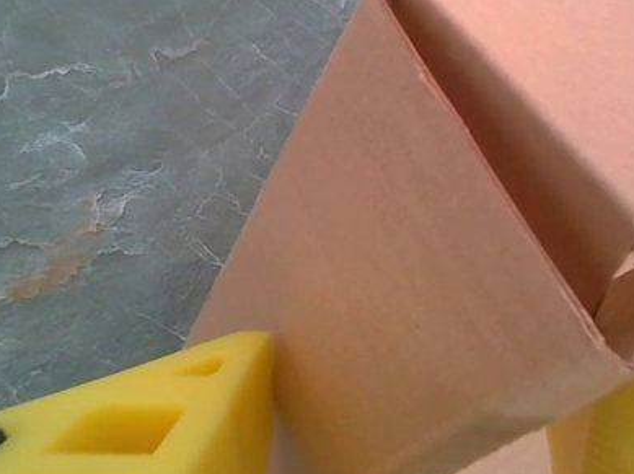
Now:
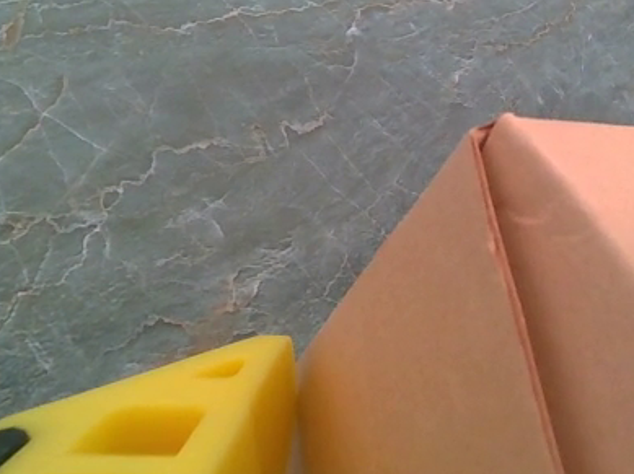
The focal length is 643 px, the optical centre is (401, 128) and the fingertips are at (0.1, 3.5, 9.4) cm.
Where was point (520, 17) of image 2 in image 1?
out of view
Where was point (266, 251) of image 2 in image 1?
[133, 172]
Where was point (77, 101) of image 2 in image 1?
out of view
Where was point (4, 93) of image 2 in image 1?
out of view
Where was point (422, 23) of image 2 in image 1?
out of view
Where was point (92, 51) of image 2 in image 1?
out of view
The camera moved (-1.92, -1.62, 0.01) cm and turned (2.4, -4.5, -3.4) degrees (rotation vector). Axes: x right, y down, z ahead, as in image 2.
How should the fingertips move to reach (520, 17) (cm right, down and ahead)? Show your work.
Match in image 1: out of view, so can't triangulate
Estimated depth ≈ 25.4 cm
Right of the camera = (x − centre x) × depth / focal length = (520 − 401) × 25.4 / 643 = 4.7 cm
Down from the camera = (y − centre y) × depth / focal length = (17 − 128) × 25.4 / 643 = -4.4 cm
From the fingertips = (right, down, depth) − fingertips = (4.7, -4.4, 25.4) − (0.1, 3.5, 9.4) = (4.6, -7.9, 16.0) cm
Between the fingers? no
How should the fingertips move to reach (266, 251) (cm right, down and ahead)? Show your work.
Match in image 1: (133, 172)
Lens distortion: small
With the camera's turn undone = (133, 172) rotated by (-2.4, 4.5, 3.4) degrees = (187, 183)
Parallax in x = 187 − 266 = -79 px
Pixels from centre = 187 − 401 = -214 px
Depth = (focal length × move right − pixels from centre × move ahead) / parallax = (643 × (-1.92) − (-214) × 0.01) / (-79) = (-1234.56 − (-2.14)) / (-79) = -1232.42 / (-79) = 15.6 cm
Right of the camera = (x − centre x) × depth / focal length = (266 − 401) × 15.6 / 643 = -3.3 cm
Down from the camera = (y − centre y) × depth / focal length = (251 − 128) × 15.6 / 643 = 3.0 cm
From the fingertips = (right, down, depth) − fingertips = (-3.3, 3.0, 15.6) − (0.1, 3.5, 9.4) = (-3.4, -0.5, 6.2) cm
Between the fingers? no
